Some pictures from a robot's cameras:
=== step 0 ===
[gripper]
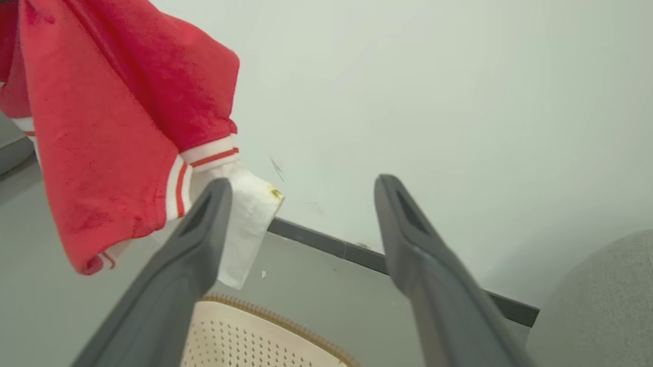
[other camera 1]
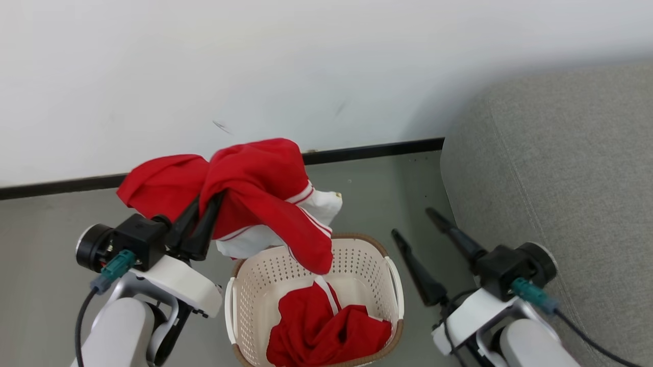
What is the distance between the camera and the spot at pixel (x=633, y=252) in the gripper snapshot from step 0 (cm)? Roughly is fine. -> 41 centimetres
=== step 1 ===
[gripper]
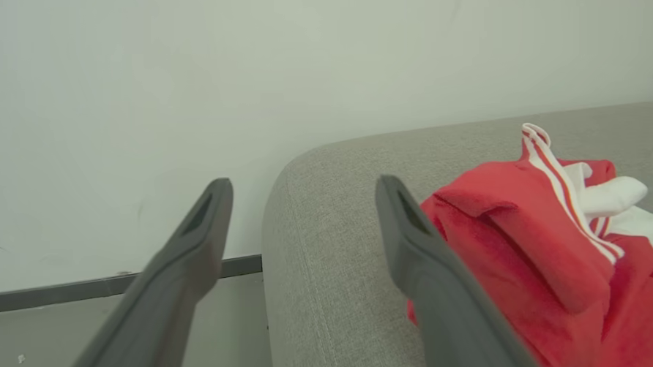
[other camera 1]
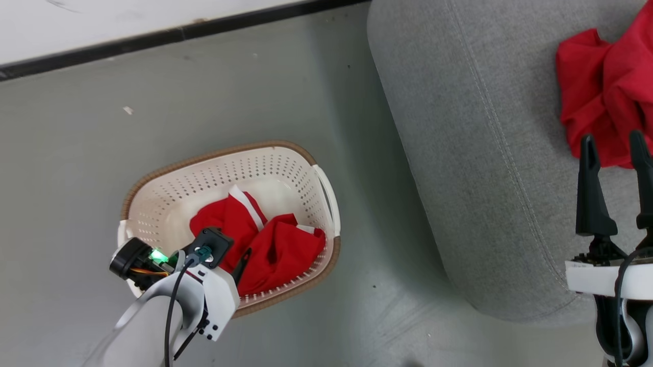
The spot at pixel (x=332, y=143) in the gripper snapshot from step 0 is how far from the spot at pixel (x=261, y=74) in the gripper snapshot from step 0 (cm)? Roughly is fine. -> 16 centimetres
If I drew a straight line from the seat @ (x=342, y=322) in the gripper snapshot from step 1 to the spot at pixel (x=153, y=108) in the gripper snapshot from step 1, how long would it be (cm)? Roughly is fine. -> 39 centimetres
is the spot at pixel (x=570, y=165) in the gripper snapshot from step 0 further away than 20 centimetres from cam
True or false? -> true
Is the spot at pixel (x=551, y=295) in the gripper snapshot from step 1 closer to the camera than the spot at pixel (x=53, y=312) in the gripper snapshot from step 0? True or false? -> true
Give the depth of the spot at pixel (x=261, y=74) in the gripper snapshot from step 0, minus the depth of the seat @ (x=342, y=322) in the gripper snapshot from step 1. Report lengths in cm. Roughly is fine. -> 33 centimetres
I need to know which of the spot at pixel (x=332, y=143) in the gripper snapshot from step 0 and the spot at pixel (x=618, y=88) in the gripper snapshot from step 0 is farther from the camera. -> the spot at pixel (x=332, y=143) in the gripper snapshot from step 0
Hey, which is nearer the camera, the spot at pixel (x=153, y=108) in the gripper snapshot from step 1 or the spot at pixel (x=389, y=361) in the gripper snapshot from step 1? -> the spot at pixel (x=389, y=361) in the gripper snapshot from step 1
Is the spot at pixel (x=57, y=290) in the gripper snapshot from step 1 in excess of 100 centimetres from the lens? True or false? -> false
